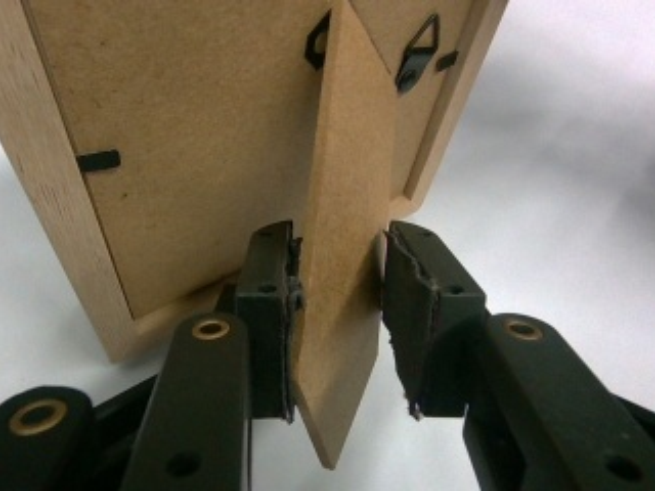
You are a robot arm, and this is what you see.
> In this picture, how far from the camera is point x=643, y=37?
Somewhere near 313 mm.
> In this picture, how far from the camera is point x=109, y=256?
Somewhere near 91 mm.
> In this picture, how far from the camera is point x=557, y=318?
Somewhere near 169 mm.
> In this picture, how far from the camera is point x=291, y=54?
Somewhere near 103 mm.
